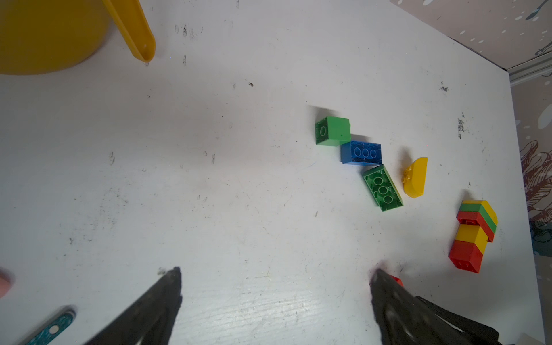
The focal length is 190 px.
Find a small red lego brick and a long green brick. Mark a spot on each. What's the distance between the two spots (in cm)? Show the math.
Small red lego brick: pixel (464, 255), depth ~ 35.7 cm
Long green brick: pixel (380, 183), depth ~ 30.2 cm
Difference across the image ~ 22.7 cm
Depth difference = 35.7 - 30.2 = 5.5 cm
Straight-line distance = sqrt(difference across the image**2 + depth difference**2) = sqrt(22.7**2 + 5.5**2) = 23.4 cm
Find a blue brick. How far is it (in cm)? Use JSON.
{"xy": [361, 153], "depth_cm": 29.9}
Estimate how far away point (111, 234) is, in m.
0.19
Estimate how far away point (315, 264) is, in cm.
26.7
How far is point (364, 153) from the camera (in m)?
0.30
